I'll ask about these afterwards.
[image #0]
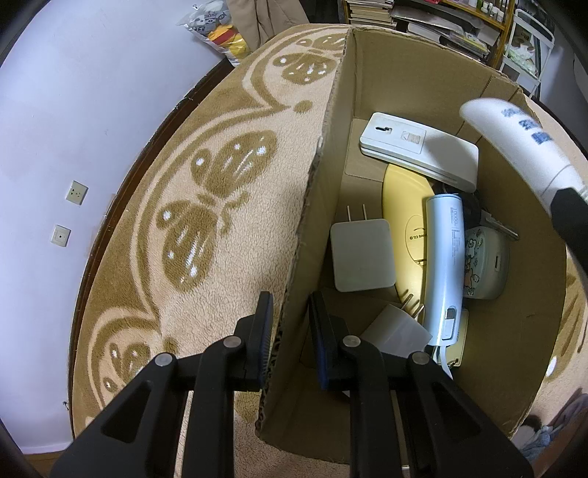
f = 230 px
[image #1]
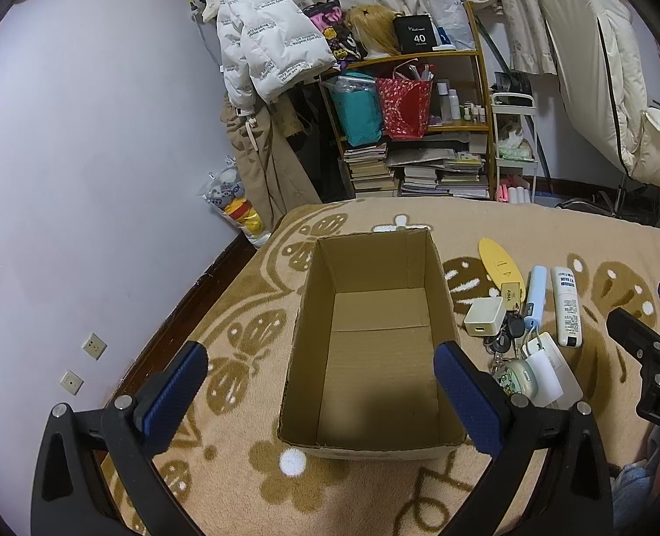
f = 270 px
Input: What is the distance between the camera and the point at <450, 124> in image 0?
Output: Depth: 15.7 cm.
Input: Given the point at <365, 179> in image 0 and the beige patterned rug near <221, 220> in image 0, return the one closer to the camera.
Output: It's the point at <365, 179> in image 0.
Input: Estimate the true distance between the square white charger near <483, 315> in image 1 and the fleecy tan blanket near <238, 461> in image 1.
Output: Looks like 35.7 cm.
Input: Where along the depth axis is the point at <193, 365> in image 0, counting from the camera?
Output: That's 6.9 cm.
